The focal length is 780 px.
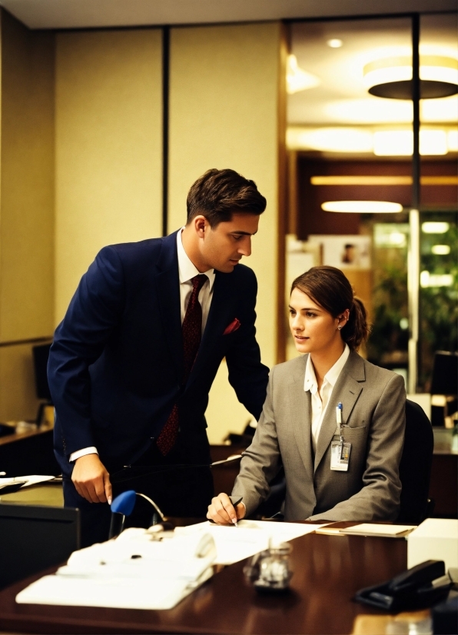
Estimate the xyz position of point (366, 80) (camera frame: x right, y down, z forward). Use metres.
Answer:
(0.96, -1.65, 5.43)

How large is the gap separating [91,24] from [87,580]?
4.56 meters

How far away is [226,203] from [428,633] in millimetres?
1356

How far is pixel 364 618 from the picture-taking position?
4.29ft

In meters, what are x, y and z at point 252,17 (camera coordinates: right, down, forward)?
(0.15, -1.93, 5.03)

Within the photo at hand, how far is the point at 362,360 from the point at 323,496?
439mm

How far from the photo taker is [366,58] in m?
5.36

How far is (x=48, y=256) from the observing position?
5.35 m

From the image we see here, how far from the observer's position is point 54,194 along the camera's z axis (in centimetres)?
543

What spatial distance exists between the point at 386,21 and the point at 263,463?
3.75m

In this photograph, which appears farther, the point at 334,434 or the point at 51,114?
the point at 51,114

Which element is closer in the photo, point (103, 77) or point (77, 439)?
point (77, 439)

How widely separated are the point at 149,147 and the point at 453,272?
10.2ft

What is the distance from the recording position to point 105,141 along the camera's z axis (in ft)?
17.5

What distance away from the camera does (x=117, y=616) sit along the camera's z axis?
1.29 m

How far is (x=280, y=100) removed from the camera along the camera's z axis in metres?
5.14

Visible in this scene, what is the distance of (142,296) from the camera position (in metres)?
2.41

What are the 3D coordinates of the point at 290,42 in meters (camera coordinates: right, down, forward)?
(0.41, -1.86, 5.27)

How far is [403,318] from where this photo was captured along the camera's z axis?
7.15 m

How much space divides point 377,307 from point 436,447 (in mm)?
3394

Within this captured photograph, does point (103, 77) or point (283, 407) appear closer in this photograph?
point (283, 407)
